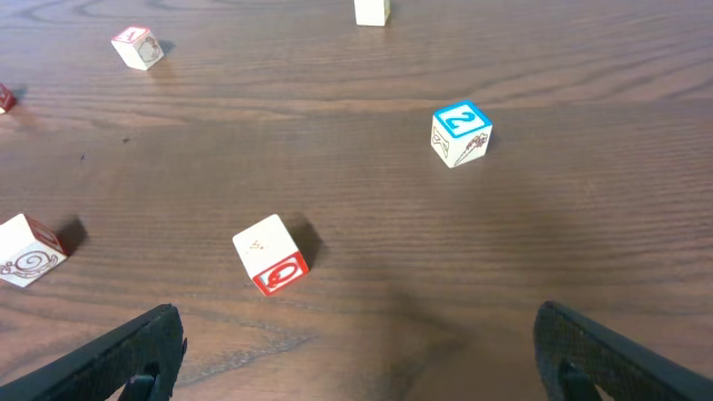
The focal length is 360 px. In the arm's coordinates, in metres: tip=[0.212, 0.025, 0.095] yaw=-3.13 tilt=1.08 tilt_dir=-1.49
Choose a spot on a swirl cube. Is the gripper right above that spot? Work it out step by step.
Swirl cube: at (27, 251)
Spot straight below the gripper: (381, 398)
Error right in the image ≈ -0.216 m
Error up in the image ≈ 0.080 m
Image right, in the arm's axes = (cos(yaw), sin(yaw)) = (cos(-3.13), sin(-3.13)) = (-1.000, -0.012)
Image up, in the arm's axes = (-sin(yaw), cos(yaw)) = (0.012, -1.000)
Move = error right × image right + error up × image up = -0.216 × (-1.000, -0.012) + 0.080 × (0.012, -1.000) = (0.217, -0.077) m
Target = tip + move = (0.212, 0.025) + (0.217, -0.077) = (0.429, -0.052) m
Length of the move = √(0.217² + (-0.077)²) = 0.230 m
Lined up (within 0.02 m)? 0.230 ≥ 0.02, so no
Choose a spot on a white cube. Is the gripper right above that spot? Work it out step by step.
White cube: at (271, 255)
Spot straight below the gripper: (381, 398)
Error right in the image ≈ -0.057 m
Error up in the image ≈ 0.069 m
Image right, in the arm's axes = (cos(yaw), sin(yaw)) = (cos(-3.13), sin(-3.13)) = (-1.000, -0.012)
Image up, in the arm's axes = (-sin(yaw), cos(yaw)) = (0.012, -1.000)
Move = error right × image right + error up × image up = -0.057 × (-1.000, -0.012) + 0.069 × (0.012, -1.000) = (0.058, -0.068) m
Target = tip + move = (0.212, 0.025) + (0.058, -0.068) = (0.270, -0.043) m
Length of the move = √(0.058² + (-0.068)²) = 0.089 m
Lined up (within 0.02 m)? 0.089 ≥ 0.02, so no
